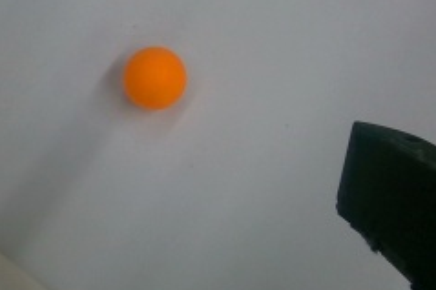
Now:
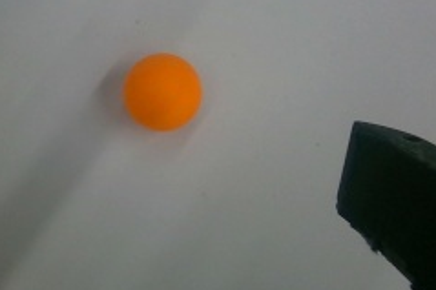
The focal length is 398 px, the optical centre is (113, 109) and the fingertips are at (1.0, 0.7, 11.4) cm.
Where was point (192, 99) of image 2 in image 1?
[180, 85]
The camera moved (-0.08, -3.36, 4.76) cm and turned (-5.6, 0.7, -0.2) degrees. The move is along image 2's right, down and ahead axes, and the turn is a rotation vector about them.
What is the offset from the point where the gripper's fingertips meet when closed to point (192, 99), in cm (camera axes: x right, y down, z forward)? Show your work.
Match in image 1: (180, 85)
Lens distortion: small
With the camera's turn undone = (180, 85) rotated by (5.6, -0.7, 0.2) degrees = (176, 46)
Disparity in y = 46 - 99 = -53 px
Pixels from centre = 46 - 109 = -63 px
Depth = (focal length × move down - pixels from centre × move ahead) / disparity = (398 × (-3.36) - (-63) × 4.76) / (-53) = (-1337.28 - (-299.88)) / (-53) = -1037.4 / (-53) = 19.6 cm
Right of the camera = (x - centre x) × depth / focal length = (192 - 113) × 19.6 / 398 = 3.9 cm
Down from the camera = (y - centre y) × depth / focal length = (99 - 109) × 19.6 / 398 = -0.5 cm
From the fingertips = (right, down, depth) - fingertips = (3.9, -0.5, 19.6) - (1.0, 0.7, 11.4) = (2.9, -1.2, 8.2) cm
Is that point where the fingertips would close? no
